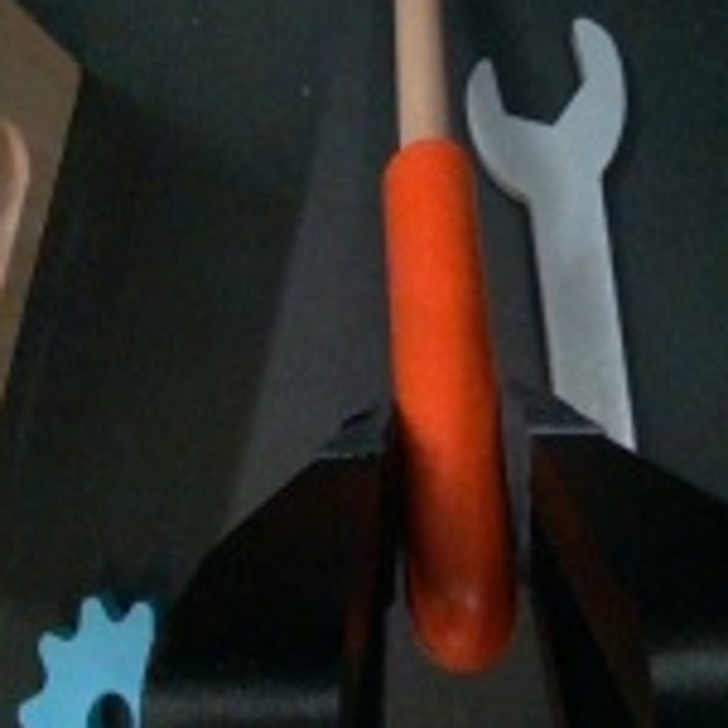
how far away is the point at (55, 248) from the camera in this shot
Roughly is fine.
The point at (55, 248) appears at a camera distance of 19 cm.

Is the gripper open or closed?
The gripper is open, with a visible gap between its jaws.

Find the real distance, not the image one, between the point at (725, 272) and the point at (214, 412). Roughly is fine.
The Euclidean distance from the point at (725, 272) to the point at (214, 412) measures 12 cm.

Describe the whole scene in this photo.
Two black gripper jaws reach in from the bottom, with an orange, rounded object attached to a tan rod between them. A grey open-ended wrench lies to the right on a dark surface. Part of a blue toothed shape shows at the lower left, and a brown panel is at the upper left.

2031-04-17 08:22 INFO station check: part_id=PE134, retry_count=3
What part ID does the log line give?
The part ID is PE134.

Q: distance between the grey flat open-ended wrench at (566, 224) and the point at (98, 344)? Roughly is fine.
A straight line from the grey flat open-ended wrench at (566, 224) to the point at (98, 344) would be 12 cm long.

